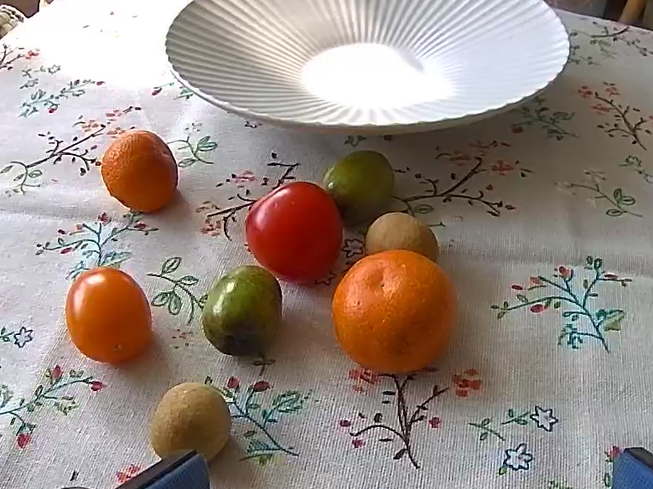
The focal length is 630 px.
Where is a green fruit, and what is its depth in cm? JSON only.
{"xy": [242, 310], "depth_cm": 20.1}
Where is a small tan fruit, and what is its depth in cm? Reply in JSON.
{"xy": [190, 420], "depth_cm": 17.6}
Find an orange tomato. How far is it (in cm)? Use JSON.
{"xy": [107, 313], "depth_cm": 19.6}
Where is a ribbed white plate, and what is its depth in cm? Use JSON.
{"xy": [248, 15], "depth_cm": 32.6}
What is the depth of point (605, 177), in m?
0.285
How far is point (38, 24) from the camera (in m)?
0.358
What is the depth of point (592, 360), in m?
0.218
